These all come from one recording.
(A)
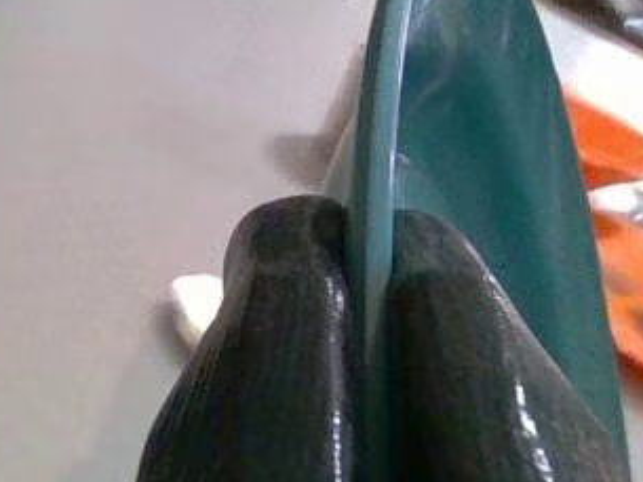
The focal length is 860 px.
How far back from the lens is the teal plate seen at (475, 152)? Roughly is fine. 193 mm
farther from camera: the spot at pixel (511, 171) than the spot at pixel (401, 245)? Yes
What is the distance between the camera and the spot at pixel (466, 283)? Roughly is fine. 74 mm
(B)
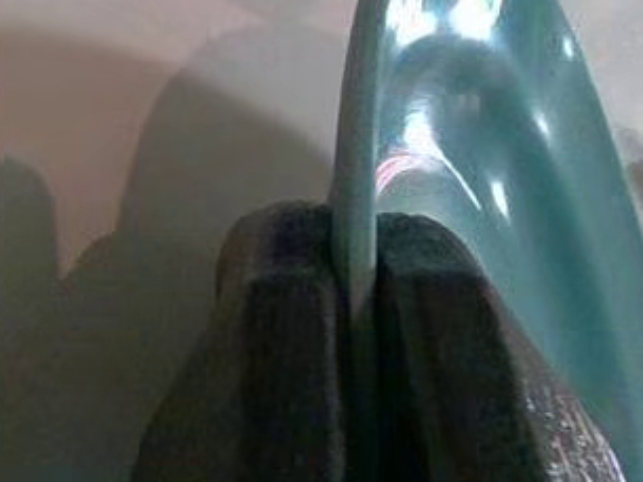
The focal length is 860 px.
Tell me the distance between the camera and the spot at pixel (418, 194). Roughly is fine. 184 mm
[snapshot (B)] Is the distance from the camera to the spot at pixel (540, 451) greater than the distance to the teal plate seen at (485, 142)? No
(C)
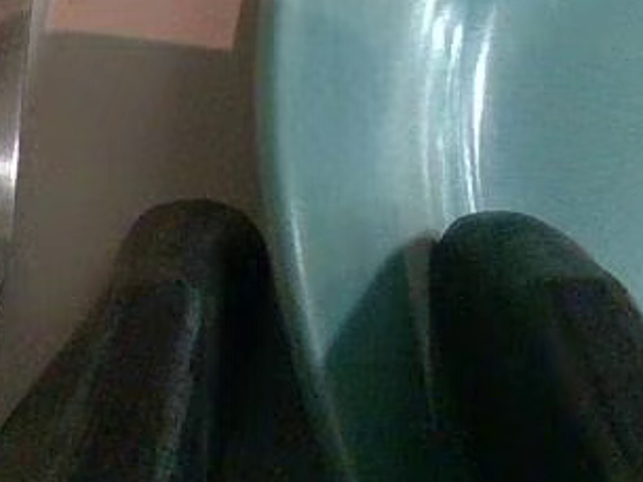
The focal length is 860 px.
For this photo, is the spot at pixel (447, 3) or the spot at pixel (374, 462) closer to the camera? The spot at pixel (374, 462)
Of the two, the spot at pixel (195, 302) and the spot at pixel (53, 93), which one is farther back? The spot at pixel (53, 93)
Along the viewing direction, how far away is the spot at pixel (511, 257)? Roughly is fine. 84 mm
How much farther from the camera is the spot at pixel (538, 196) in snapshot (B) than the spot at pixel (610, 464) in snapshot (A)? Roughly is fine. 154 mm
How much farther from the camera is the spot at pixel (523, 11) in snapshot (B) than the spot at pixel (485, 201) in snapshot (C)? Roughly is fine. 86 mm
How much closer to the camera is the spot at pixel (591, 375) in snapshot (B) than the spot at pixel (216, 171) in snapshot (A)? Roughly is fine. 245 mm
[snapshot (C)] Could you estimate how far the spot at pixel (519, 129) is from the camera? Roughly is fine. 117 mm
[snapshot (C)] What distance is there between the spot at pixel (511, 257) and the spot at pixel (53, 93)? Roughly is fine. 58 mm
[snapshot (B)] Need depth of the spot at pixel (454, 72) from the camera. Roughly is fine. 192 mm
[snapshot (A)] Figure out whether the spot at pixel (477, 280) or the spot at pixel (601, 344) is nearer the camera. The spot at pixel (477, 280)
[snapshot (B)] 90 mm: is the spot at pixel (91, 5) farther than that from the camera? Yes
